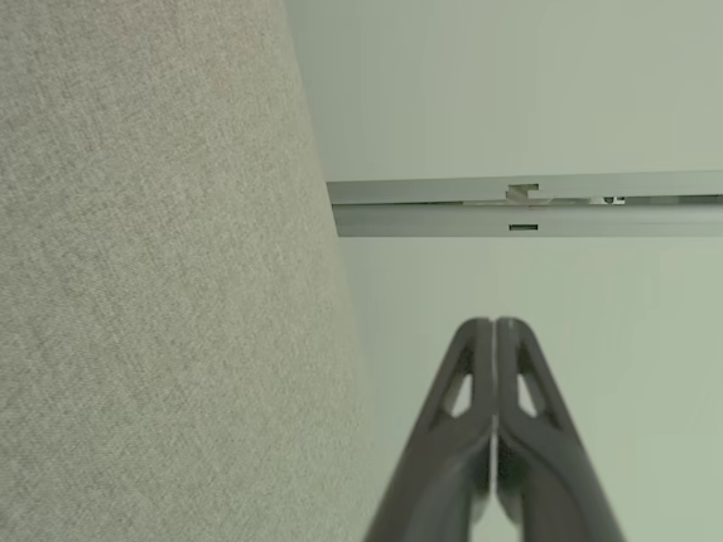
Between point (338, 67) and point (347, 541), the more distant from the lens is point (338, 67).
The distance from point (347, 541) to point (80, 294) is 269mm.
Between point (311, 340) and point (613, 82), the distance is 440mm.
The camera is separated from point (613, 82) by 603mm.
